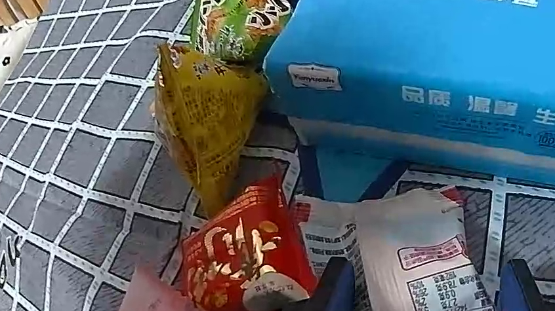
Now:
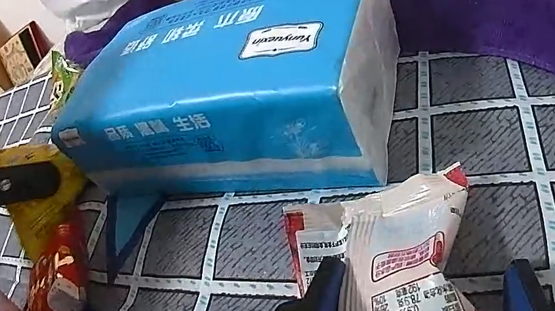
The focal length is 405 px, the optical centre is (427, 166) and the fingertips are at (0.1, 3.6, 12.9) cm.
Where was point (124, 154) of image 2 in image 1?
[401, 117]
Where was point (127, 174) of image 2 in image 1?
[365, 132]
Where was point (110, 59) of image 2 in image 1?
out of view
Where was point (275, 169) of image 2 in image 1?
out of view
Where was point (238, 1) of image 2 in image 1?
out of view
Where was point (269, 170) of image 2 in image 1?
out of view
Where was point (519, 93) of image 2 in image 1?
out of view
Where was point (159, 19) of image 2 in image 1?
out of view
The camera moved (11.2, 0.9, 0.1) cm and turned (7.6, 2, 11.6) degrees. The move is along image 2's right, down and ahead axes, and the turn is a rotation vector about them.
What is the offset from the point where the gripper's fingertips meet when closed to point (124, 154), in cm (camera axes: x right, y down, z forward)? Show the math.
Match in image 1: (401, 117)
Lens distortion: too large to triangulate
Depth ≈ 13.5 cm
Right of the camera ≈ -12.7 cm
Down from the camera ≈ -0.5 cm
Offset = (right, down, depth) - fingertips = (-12.7, -0.5, 13.5) - (0.1, 3.6, 12.9) = (-12.8, -4.1, 0.6) cm
Would the fingertips close on that exact spot? no
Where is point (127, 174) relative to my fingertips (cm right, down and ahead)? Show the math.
Match in image 1: (365, 132)
Lens distortion: too large to triangulate
Depth ≈ 14.8 cm
Right of the camera ≈ -13.7 cm
Down from the camera ≈ 0.4 cm
Offset = (right, down, depth) - fingertips = (-13.7, 0.4, 14.8) - (0.1, 3.6, 12.9) = (-13.8, -3.2, 1.9) cm
Would the fingertips close on that exact spot? no
